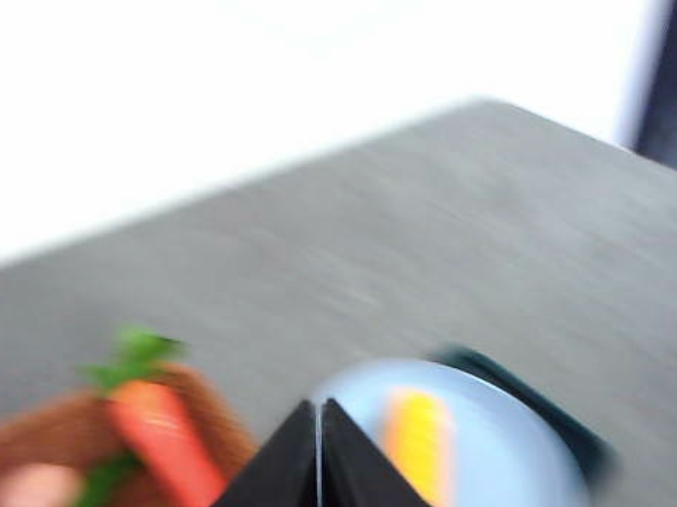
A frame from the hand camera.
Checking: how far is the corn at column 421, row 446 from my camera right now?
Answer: 19.8 in
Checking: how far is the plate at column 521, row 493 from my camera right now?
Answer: 20.5 in
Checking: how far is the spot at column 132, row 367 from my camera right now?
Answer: 19.4 in
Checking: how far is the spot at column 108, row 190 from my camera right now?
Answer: 30.3 in
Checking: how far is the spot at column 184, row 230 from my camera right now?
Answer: 31.4 in
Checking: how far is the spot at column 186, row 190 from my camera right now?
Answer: 33.3 in
